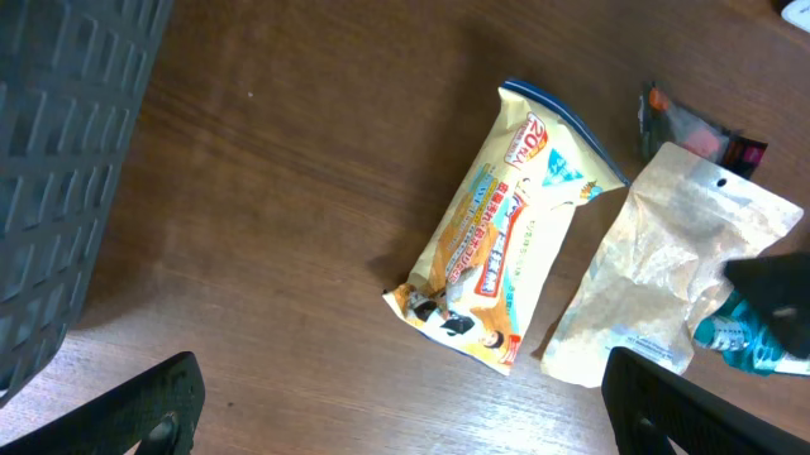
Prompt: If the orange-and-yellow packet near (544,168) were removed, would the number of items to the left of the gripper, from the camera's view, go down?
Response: No

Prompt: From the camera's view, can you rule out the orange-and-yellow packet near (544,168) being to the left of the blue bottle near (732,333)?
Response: No

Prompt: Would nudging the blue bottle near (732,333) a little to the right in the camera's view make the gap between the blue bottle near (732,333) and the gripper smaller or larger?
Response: Larger

